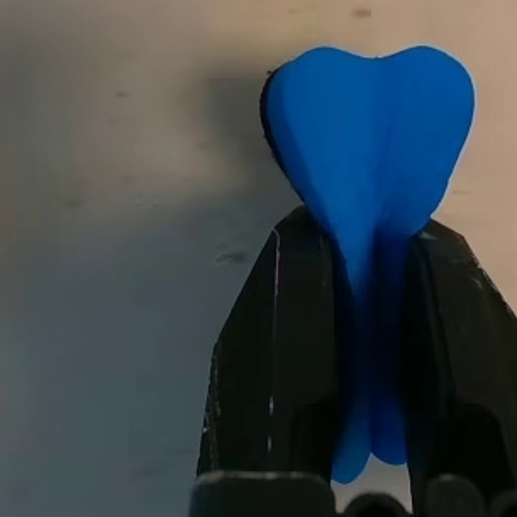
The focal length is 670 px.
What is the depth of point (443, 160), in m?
0.11
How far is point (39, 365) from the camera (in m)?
0.15
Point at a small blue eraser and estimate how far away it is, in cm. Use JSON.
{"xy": [377, 143], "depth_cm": 10.7}
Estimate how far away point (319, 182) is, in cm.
10.6
